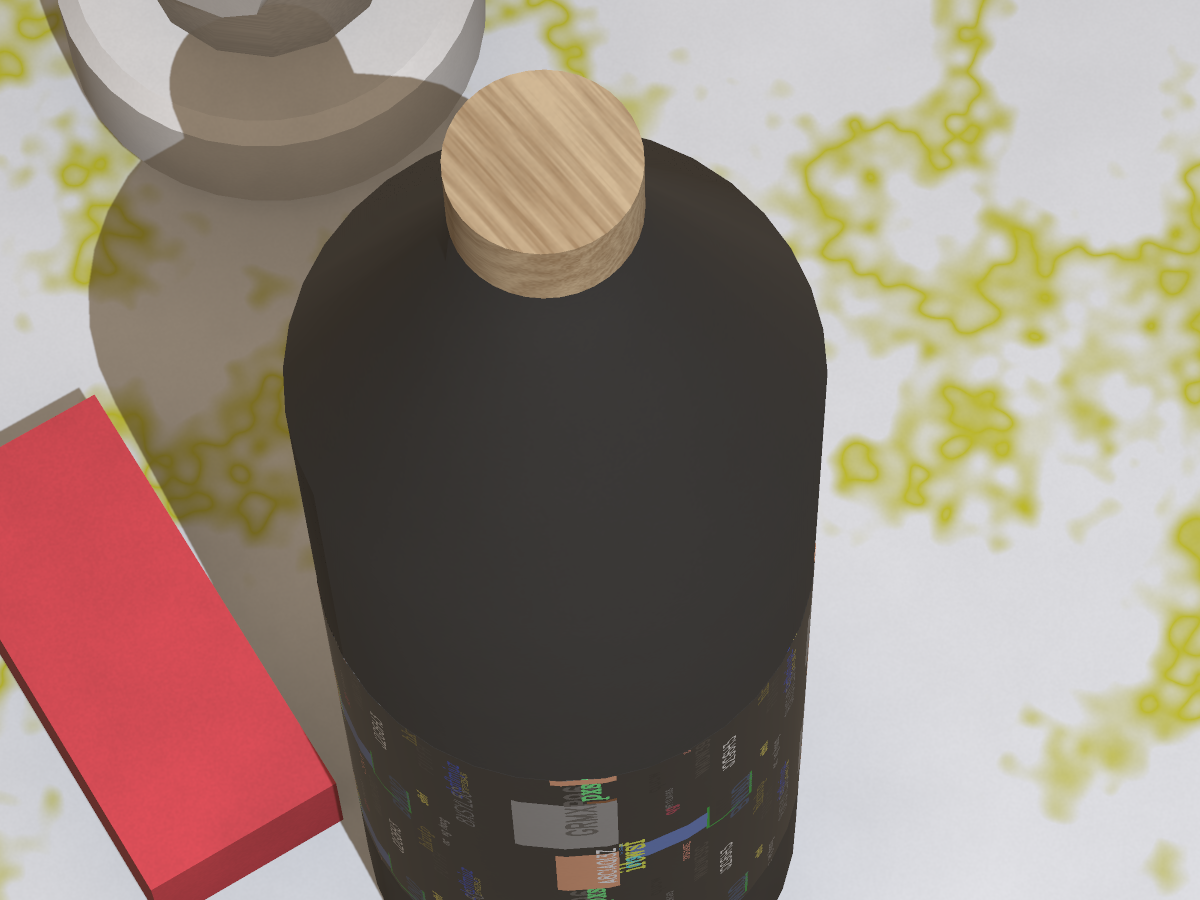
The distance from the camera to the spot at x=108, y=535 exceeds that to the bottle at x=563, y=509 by 9.7 in.
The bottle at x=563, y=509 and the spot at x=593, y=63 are 12.8 in apart.
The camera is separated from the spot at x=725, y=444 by 30.6 in.
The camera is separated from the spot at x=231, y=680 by 39.6 in.
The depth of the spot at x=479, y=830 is 35.2 in.
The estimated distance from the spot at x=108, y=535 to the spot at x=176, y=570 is 0.6 in.
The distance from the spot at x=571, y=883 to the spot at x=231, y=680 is 4.7 in.
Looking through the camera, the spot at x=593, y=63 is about 42.7 in away.
